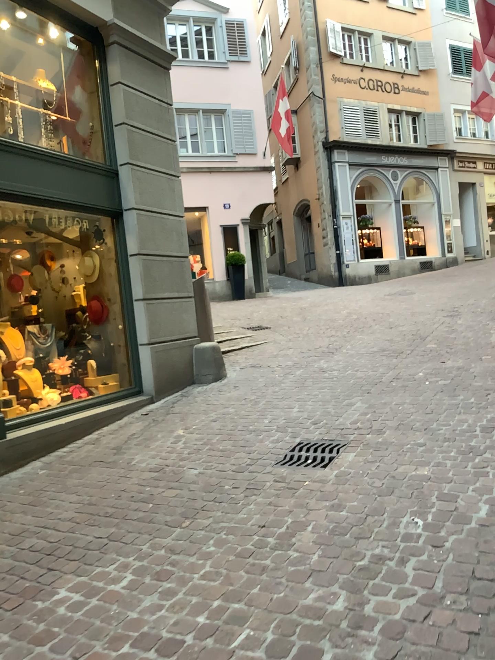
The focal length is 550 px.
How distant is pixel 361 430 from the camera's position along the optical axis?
13.0ft

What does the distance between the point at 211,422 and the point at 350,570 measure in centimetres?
261

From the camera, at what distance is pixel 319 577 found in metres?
2.20

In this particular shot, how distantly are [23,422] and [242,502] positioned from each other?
2.59m

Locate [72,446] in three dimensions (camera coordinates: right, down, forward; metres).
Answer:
(-1.44, 1.02, 4.57)

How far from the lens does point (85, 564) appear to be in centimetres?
261

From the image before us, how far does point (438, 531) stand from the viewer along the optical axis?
7.97 ft

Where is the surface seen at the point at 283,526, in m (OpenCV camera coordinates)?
(0.18, 0.99, 2.69)

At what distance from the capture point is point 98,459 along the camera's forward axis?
4.15 metres

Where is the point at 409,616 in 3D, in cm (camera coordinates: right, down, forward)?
(57, 101, 190)

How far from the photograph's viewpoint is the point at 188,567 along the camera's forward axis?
2455 millimetres

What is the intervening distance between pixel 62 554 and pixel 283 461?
146 centimetres

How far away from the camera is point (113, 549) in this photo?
272 cm

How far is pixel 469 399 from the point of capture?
4.26 m

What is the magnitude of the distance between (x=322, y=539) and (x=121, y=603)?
910 millimetres

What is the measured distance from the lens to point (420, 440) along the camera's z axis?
3.56 m
